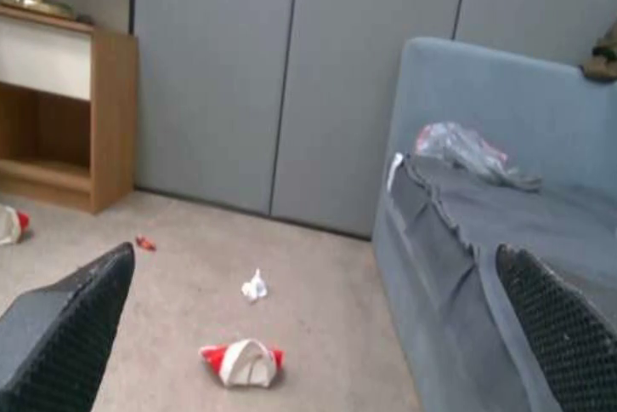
farthest of the red-and-white cup and the white tissue: The white tissue
true length of the red-and-white cup: 141 mm
